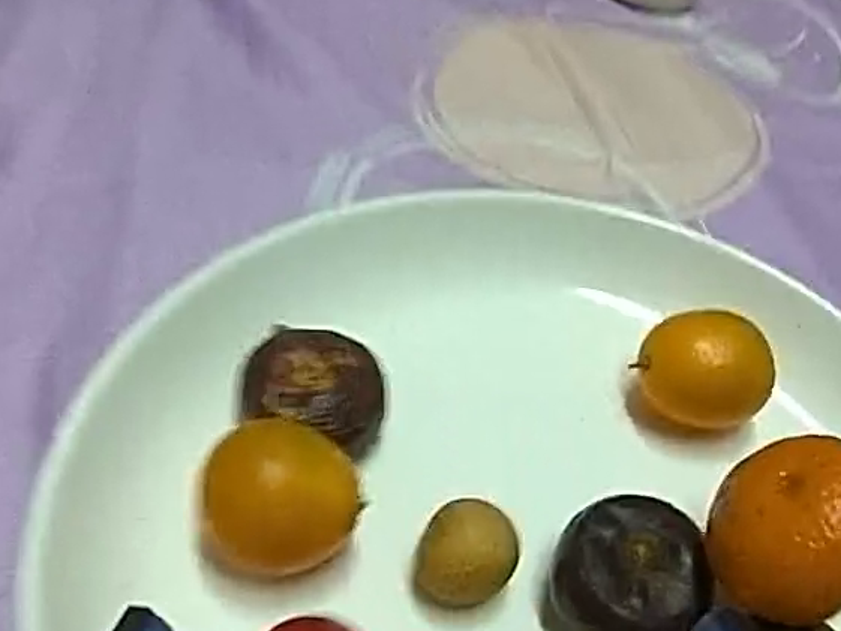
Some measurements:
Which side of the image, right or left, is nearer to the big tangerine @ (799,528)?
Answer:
right
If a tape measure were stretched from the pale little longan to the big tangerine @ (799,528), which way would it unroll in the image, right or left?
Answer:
right
